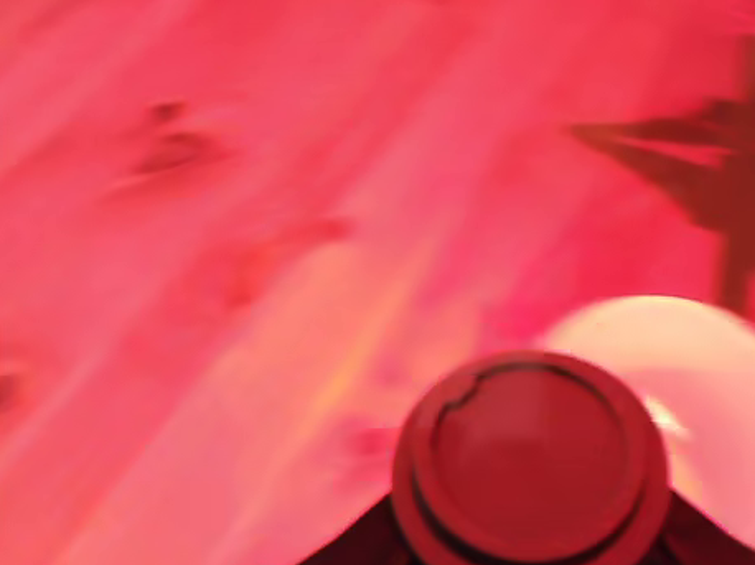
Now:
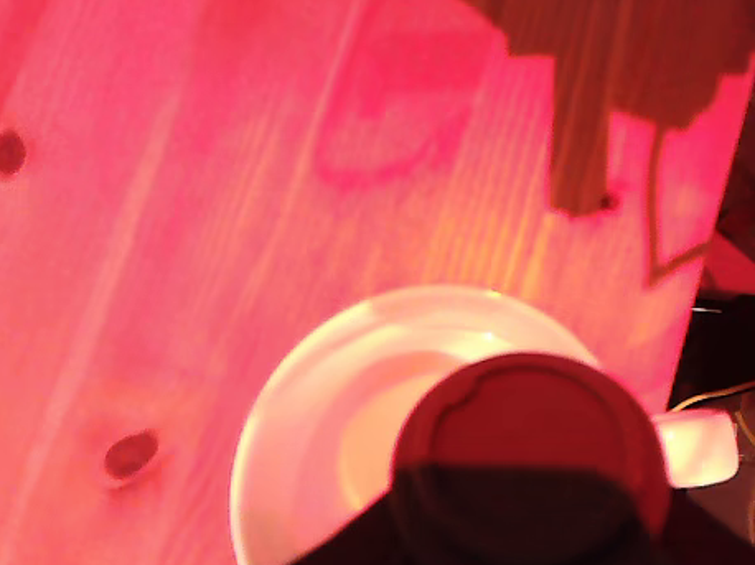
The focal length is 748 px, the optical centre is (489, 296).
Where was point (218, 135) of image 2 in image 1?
[484, 241]
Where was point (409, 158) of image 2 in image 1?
[614, 278]
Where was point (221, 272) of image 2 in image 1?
[471, 326]
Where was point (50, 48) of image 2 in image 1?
[384, 171]
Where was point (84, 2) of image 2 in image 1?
[412, 150]
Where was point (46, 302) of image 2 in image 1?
[346, 322]
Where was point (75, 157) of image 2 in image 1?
[386, 237]
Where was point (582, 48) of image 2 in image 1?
[744, 232]
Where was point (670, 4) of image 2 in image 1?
out of view
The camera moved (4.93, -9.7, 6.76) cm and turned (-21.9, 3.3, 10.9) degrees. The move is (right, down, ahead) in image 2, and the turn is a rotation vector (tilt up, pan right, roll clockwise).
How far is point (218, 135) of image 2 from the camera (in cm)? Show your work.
In image 1: (484, 241)
Lens distortion: small
Corrected for the turn = (484, 241) rotated by (21.9, -3.3, -10.9) degrees = (397, -63)
Shift in y = -63 − 135 = -198 px
Pixels from centre = -63 − 296 = -359 px
Depth = (focal length × move down − pixels from centre × move ahead) ÷ shift = (748 × (-9.7) − (-359) × 6.76) ÷ (-198) = (-7255.6 − (-2426.84)) ÷ (-198) = -4828.76 ÷ (-198) = 24.4 cm
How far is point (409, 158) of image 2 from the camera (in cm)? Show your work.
In image 1: (614, 278)
Lens distortion: small
Corrected for the turn = (614, 278) rotated by (21.9, -3.3, -10.9) degrees = (544, -45)
Shift in y = -45 − 158 = -203 px
Pixels from centre = -45 − 296 = -341 px
Depth = (focal length × move down − pixels from centre × move ahead) ÷ shift = (748 × (-9.7) − (-341) × 6.76) ÷ (-203) = (-7255.6 − (-2305.16)) ÷ (-203) = -4950.44 ÷ (-203) = 24.4 cm
